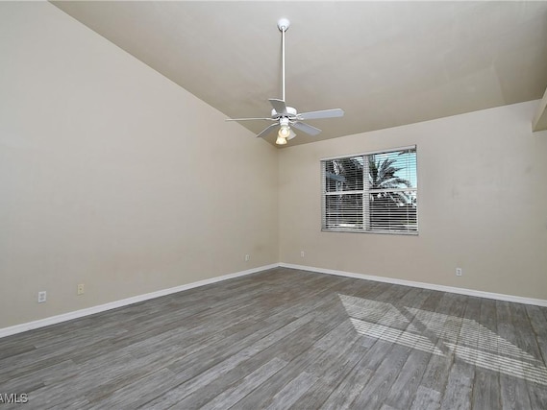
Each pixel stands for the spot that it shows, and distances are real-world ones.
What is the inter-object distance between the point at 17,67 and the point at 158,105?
1543 millimetres

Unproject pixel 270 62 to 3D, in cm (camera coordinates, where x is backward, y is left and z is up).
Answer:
(-355, 4, 186)

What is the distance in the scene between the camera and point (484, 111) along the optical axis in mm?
3902

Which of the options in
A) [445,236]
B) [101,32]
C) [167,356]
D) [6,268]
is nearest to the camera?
[167,356]

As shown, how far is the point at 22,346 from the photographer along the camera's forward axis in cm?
248

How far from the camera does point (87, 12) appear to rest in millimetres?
3075

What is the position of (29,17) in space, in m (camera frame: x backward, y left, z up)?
(-2.86, 2.62, 2.01)

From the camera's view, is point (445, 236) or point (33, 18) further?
point (445, 236)

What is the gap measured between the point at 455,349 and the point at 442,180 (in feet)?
8.65

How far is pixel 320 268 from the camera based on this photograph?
553 cm

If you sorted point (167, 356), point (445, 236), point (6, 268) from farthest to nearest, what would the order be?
point (445, 236) → point (6, 268) → point (167, 356)

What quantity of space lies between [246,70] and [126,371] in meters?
3.63

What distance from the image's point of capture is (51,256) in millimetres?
2979

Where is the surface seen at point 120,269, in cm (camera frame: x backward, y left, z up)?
(-356, 203, -85)

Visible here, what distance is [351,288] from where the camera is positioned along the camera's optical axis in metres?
4.35

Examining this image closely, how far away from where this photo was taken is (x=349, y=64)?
3410 mm

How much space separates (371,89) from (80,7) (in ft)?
12.1

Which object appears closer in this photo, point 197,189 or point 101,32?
point 101,32

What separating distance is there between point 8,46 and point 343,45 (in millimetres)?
3545

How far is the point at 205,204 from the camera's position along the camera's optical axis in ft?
15.2

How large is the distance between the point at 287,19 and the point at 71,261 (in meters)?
3.64

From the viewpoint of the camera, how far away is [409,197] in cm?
461

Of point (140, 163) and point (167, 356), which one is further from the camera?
point (140, 163)
